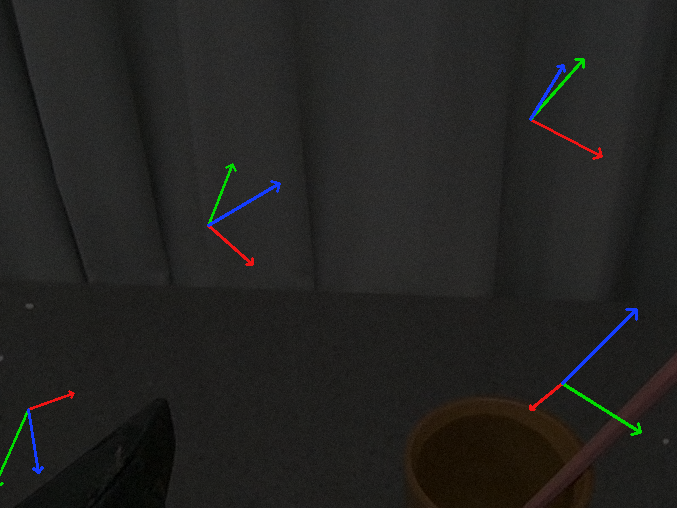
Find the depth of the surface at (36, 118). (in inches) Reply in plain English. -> The surface at (36, 118) sits about 23.3 inches away.
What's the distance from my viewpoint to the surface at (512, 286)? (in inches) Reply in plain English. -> I'd say 25.8 inches.
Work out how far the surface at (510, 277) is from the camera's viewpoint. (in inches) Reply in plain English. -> The depth is 25.7 inches.
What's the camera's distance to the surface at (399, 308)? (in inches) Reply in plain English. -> Looks like 23.9 inches.
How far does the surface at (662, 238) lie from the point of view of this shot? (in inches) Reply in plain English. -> About 24.6 inches.
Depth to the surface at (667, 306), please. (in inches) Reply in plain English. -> About 23.7 inches from the camera.
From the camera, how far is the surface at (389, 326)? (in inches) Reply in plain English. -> 23.1 inches or so.
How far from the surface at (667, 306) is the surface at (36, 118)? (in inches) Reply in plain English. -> They're about 23.1 inches apart.
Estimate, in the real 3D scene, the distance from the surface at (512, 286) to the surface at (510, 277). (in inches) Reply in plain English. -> About 0.4 inches.
